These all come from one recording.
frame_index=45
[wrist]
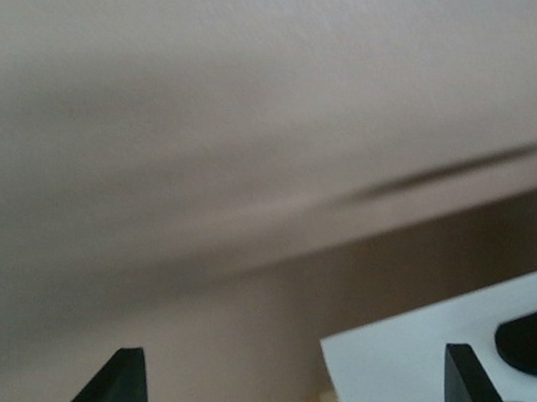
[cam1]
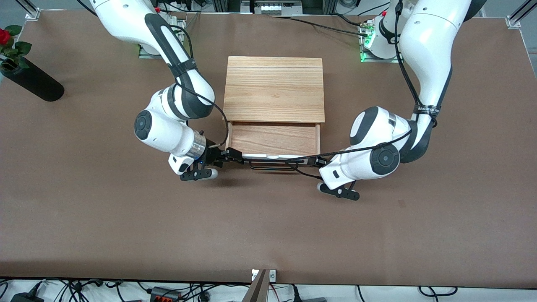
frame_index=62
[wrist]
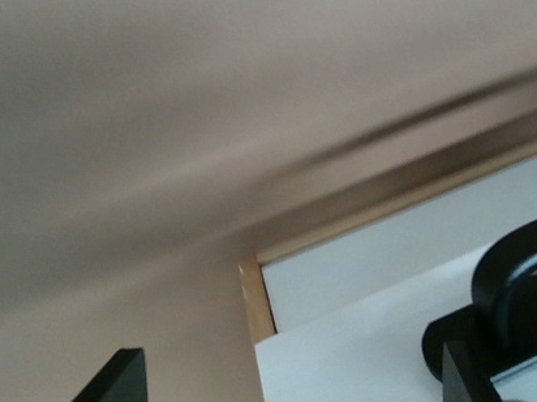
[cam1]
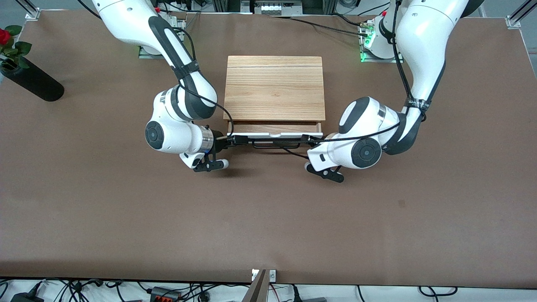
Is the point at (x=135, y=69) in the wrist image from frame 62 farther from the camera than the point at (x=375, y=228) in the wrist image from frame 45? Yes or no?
No
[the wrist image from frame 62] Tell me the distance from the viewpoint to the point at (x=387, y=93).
0.278 metres
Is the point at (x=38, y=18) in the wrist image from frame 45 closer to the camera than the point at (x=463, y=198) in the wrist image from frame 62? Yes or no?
Yes
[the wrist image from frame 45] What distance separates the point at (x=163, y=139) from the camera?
0.274 metres
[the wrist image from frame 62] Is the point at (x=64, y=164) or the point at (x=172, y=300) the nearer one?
The point at (x=64, y=164)
